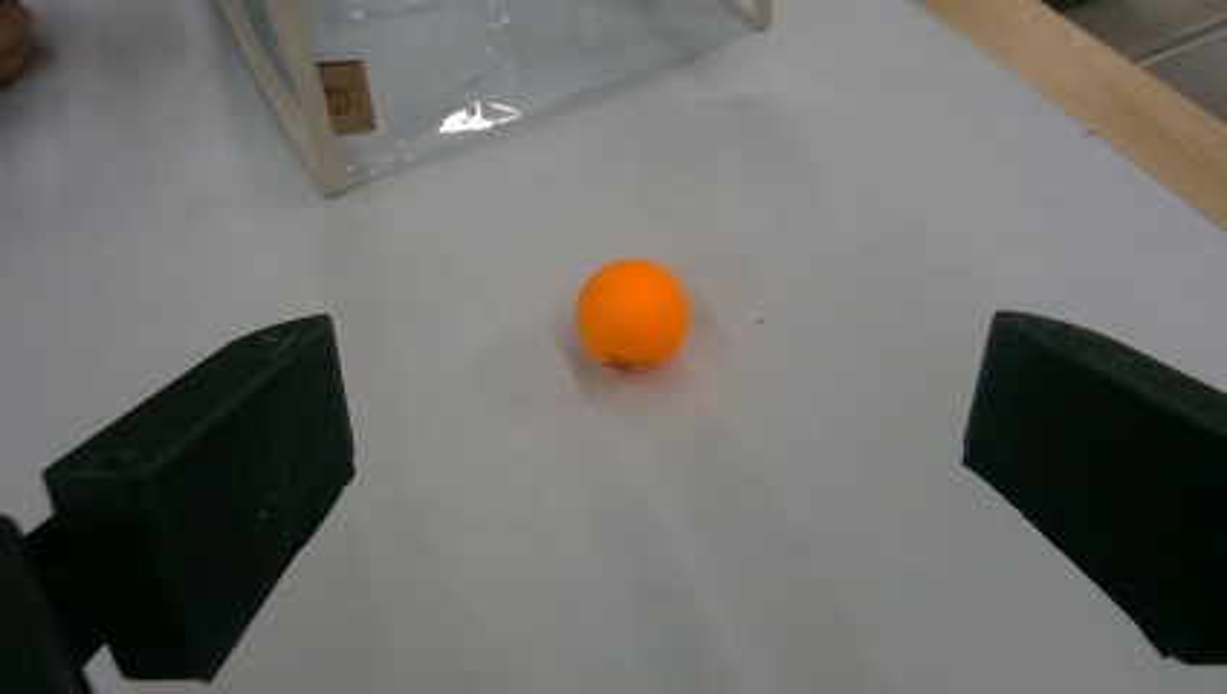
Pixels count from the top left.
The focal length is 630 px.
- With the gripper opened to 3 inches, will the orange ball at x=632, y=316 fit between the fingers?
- yep
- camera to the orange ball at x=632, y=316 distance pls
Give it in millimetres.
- about 209 millimetres
